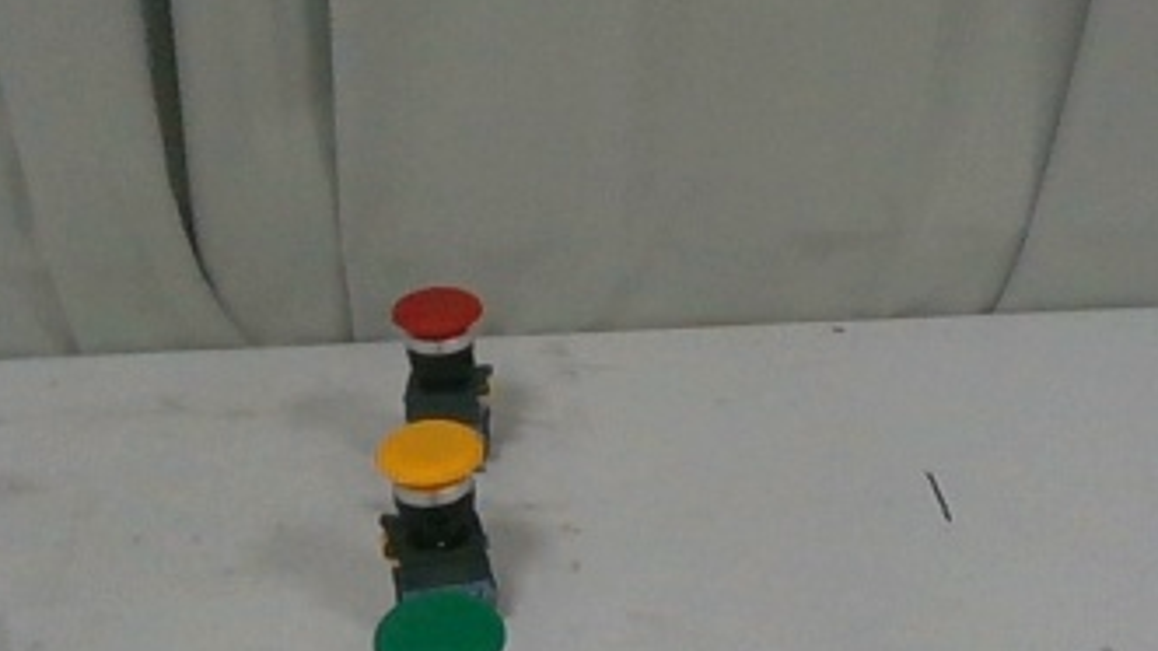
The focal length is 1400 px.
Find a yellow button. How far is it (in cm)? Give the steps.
Pixel: (425, 456)
Endpoints: (376, 455), (481, 455)
Size in pixels = 481 - 376 = 105 px
Actual size ≈ 3.7 cm
Distance from the camera = focal length × actual size / size in pixels = 1400 × 3.7 / 105 = 49.3 cm
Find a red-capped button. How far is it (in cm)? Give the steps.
Pixel: (435, 316)
Endpoints: (393, 315), (481, 315)
Size in pixels = 481 - 393 = 88 px
Actual size ≈ 3.6 cm
Distance from the camera = focal length × actual size / size in pixels = 1400 × 3.6 / 88 = 57.3 cm
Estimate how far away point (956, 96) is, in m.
0.64
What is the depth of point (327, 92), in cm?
62.4
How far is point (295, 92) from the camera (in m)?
0.62
